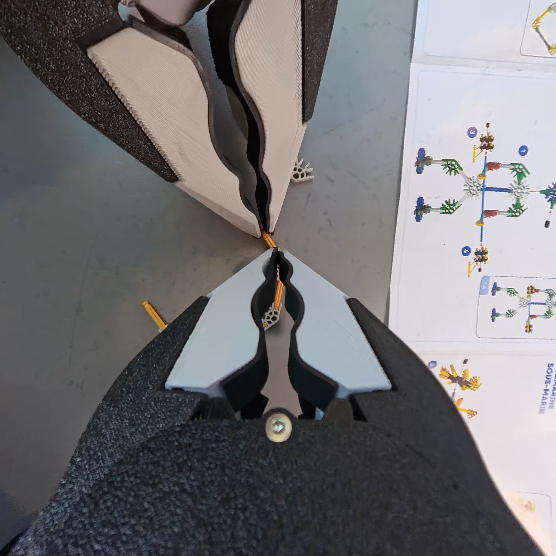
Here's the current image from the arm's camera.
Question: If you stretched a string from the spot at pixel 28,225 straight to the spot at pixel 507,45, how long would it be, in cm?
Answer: 32.5 centimeters

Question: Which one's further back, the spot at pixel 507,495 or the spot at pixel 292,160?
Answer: the spot at pixel 507,495

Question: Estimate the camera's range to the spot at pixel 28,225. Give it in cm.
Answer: 14.8 centimeters

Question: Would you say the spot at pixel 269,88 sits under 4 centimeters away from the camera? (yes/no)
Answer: no

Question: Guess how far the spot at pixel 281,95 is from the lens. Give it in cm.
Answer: 8.7 centimeters

